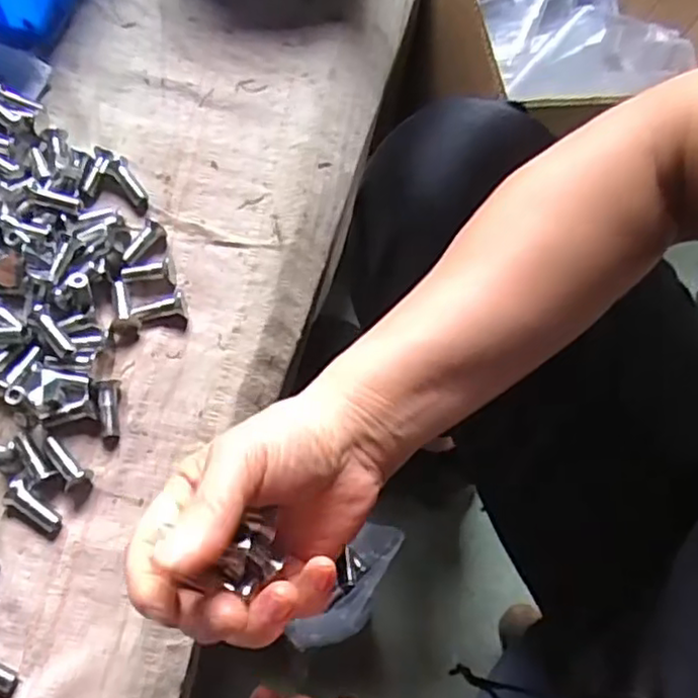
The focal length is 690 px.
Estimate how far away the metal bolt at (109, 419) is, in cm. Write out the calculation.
Edge pixels: (107, 379), (108, 450)
Real size ~ 4.4 cm
Size in the image = sqrt((108 - 107)**2 + (450 - 379)**2) = 71 px
Distance from the camera = focal length * real size / size in the image = 690 * 4.4 / 71 = 42.8 cm
